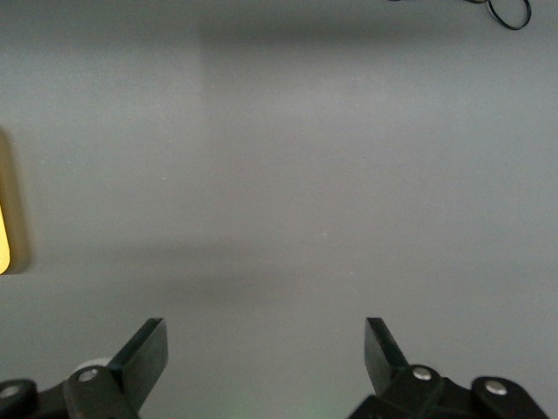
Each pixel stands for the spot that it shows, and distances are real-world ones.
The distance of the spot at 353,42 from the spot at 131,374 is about 553mm.
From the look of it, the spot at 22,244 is 598mm from the camera.
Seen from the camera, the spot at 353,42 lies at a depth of 533mm.
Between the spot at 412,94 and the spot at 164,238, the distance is 487mm.
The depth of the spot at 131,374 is 118mm.
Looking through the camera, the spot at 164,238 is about 596mm away.
